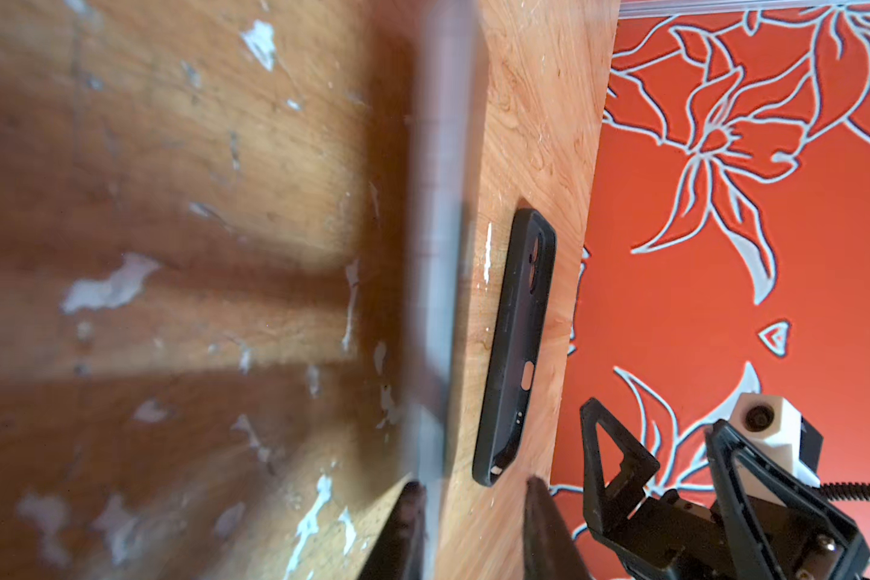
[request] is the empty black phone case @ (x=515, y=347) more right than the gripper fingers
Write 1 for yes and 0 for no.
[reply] 1
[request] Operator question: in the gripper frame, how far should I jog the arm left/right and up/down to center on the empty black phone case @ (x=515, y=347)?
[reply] Move the gripper 3.0 centimetres right and 5.9 centimetres down.
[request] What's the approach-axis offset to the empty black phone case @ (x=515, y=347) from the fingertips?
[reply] 13.5 centimetres in the pointing direction.
